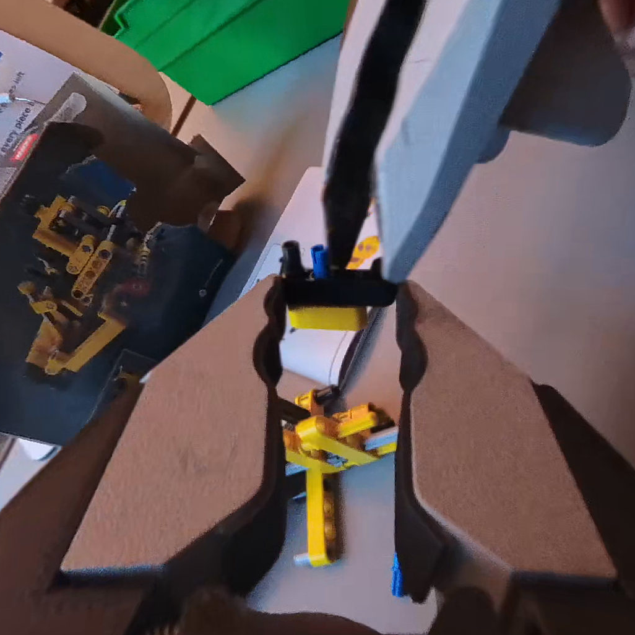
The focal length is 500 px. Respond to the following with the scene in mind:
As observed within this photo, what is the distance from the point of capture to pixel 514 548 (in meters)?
0.064

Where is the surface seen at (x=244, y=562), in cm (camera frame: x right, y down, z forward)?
(-1.0, 3.5, 7.1)

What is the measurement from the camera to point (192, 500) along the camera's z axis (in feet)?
0.237

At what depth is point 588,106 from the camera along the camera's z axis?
0.117 meters

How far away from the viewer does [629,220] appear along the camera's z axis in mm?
163

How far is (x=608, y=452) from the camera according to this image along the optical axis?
0.252ft

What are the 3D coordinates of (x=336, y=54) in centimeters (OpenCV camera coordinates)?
(1.5, -18.5, 35.6)

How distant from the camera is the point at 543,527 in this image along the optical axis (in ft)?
0.217

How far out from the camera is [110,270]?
0.893ft

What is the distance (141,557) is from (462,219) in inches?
7.31

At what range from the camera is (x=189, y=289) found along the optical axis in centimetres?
30.5

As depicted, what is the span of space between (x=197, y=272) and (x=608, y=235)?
0.727 ft

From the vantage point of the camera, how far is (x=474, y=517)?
0.223 ft

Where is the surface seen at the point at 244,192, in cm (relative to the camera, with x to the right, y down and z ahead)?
(-5.0, -8.8, 35.7)
